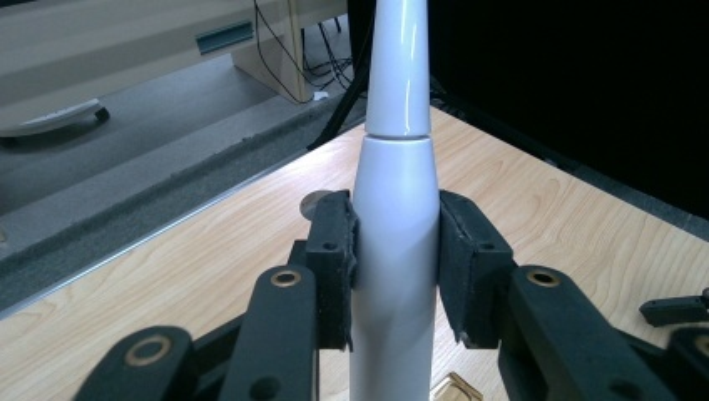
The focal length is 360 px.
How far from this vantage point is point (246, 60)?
1.768 m

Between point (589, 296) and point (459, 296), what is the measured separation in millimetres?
310

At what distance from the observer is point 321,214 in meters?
0.092

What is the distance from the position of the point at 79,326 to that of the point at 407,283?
337 millimetres

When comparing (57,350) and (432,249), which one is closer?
(432,249)

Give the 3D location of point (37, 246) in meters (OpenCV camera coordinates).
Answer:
(-0.972, 0.140, 1.103)

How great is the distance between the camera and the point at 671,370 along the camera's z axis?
0.195 feet

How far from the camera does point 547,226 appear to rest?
37.8cm

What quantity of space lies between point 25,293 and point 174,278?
1.013 metres

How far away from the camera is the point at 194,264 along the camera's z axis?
0.348 metres

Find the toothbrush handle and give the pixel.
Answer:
[398, 208]

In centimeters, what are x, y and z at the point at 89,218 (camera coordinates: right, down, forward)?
(-87.1, 5.7, 118.1)

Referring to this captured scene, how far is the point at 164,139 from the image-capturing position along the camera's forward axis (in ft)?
4.794

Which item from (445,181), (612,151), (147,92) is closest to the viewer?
(445,181)

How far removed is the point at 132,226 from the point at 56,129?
2.461 ft

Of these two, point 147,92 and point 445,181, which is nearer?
point 445,181

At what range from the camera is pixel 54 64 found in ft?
3.296

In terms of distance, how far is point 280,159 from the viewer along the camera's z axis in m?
1.388
